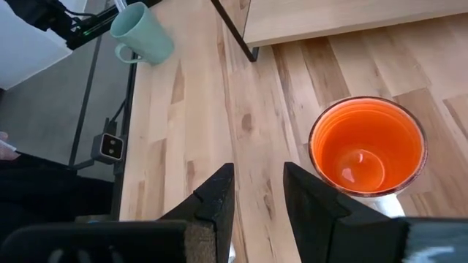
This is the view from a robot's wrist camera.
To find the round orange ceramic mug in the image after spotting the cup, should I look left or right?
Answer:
Right
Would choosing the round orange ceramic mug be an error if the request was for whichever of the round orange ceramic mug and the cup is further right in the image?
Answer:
No
